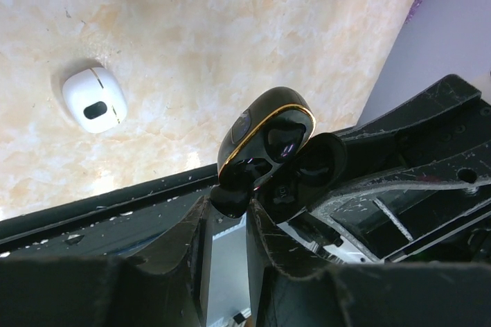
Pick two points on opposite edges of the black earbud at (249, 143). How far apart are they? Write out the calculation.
Real size: about 2.9 cm
Endpoints: (231, 127), (277, 169)
Size in the image = sqrt((277 - 231)^2 + (169 - 127)^2) = 62 px
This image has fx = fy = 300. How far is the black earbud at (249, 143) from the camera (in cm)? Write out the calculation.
Distance = focal length * real size / size in the image = 300 * 2.9 / 62 = 14.0 cm
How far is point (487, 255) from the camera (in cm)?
20.5
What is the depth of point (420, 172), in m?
0.140
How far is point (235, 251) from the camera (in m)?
0.613
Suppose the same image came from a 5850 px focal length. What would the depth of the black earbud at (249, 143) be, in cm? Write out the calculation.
Distance = focal length * real size / size in the image = 5850 * 2.9 / 62 = 273.6 cm
